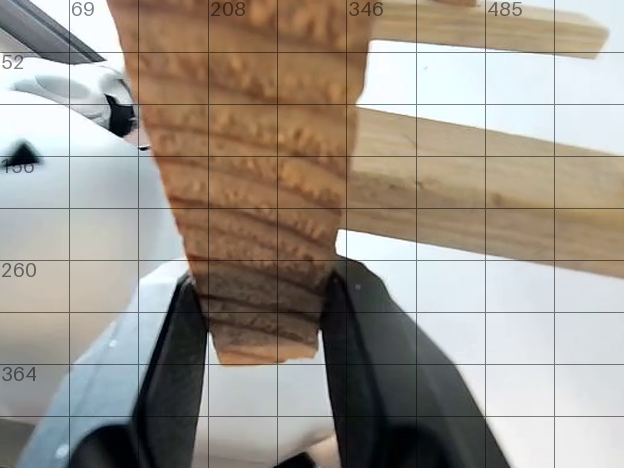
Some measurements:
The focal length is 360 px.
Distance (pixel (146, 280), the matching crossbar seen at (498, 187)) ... 0.081 meters
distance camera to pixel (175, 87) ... 0.058 meters
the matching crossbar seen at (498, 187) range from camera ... 0.085 meters
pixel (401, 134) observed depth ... 0.096 meters
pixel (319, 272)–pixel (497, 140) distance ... 0.063 meters
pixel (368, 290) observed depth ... 0.076 meters
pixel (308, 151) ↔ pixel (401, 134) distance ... 0.041 meters
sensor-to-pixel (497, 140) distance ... 0.102 meters
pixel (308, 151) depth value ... 0.065 meters
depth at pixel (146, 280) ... 0.077 meters
